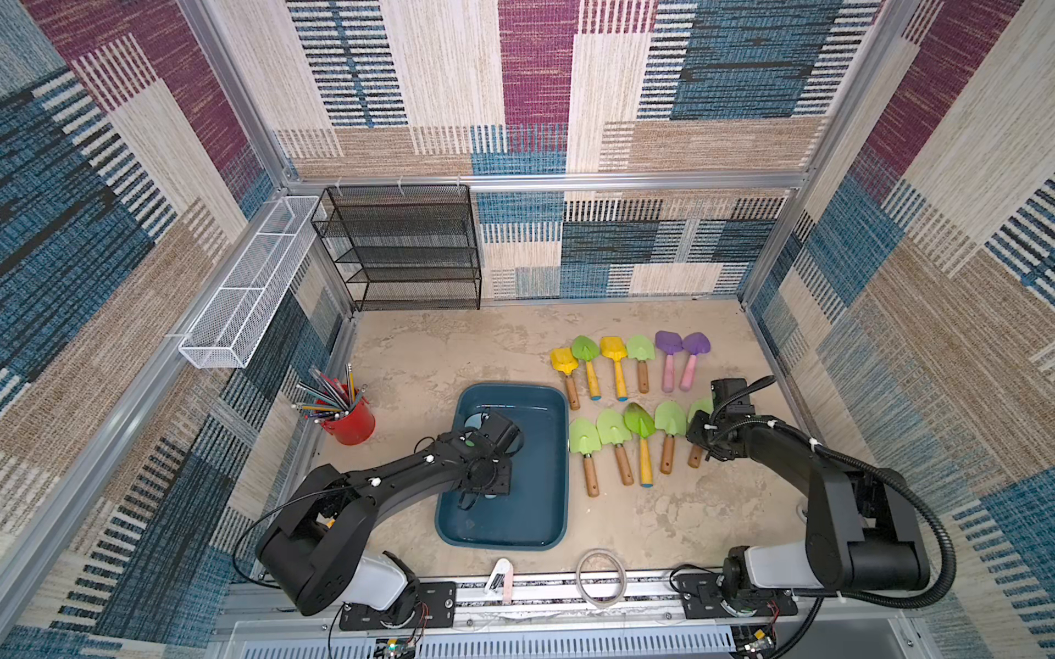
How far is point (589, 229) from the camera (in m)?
1.09
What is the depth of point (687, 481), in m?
0.89
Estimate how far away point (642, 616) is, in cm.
74.6
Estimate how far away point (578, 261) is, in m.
1.18
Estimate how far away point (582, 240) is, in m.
1.12
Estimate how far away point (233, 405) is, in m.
0.79
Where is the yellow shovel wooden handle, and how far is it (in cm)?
(564, 359), 107.2 cm
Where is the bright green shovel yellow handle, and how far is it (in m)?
(637, 419), 0.962 m
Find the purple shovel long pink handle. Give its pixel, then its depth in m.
(670, 343), 1.112 m
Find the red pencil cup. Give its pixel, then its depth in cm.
(355, 428), 95.4 cm
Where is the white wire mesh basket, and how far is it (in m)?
(232, 325), 0.726 m
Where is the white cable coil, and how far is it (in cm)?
(601, 605), 74.1 cm
